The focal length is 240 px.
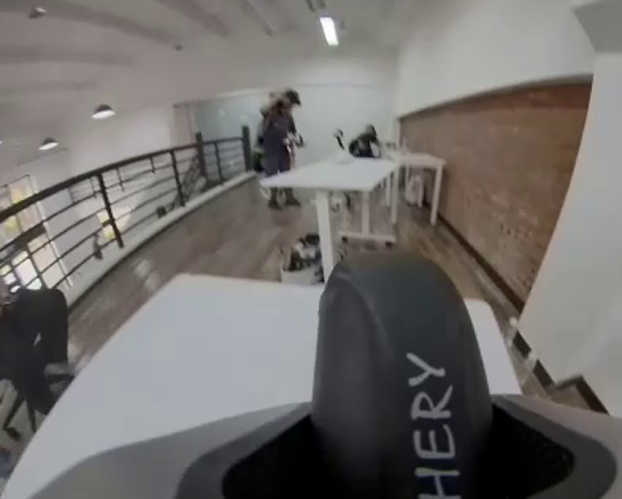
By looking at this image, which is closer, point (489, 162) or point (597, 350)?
point (597, 350)

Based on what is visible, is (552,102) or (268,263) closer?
(552,102)

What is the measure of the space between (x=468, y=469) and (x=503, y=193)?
172.9cm

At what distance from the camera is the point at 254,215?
2.75 m

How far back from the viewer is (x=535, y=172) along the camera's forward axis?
93.2cm

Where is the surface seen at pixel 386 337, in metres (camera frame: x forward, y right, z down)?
(0.085, 0.028, 0.034)

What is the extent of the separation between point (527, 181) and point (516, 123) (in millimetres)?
394

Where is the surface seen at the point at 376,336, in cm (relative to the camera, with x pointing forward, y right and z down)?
(8.7, 2.5, 3.4)

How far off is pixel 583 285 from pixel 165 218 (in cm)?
361.1

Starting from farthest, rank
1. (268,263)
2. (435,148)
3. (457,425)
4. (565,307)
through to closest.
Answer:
(435,148)
(268,263)
(565,307)
(457,425)

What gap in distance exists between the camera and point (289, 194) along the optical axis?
3.08m

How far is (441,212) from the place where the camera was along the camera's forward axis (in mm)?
2213

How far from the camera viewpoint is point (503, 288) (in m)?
1.22

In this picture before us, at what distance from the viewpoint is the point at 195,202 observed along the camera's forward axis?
10.351 feet

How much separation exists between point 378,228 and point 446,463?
2.20m

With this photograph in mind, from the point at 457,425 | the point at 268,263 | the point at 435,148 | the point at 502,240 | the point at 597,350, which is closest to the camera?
the point at 457,425

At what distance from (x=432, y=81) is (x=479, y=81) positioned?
0.92 meters

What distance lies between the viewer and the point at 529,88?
2.899ft

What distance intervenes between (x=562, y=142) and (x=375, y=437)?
145.6 centimetres

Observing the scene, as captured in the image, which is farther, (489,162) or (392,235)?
(392,235)

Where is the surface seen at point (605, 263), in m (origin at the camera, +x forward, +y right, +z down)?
(0.442, 1.015, -0.002)

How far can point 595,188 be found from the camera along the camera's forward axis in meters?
0.48

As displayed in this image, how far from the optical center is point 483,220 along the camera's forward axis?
1482 mm
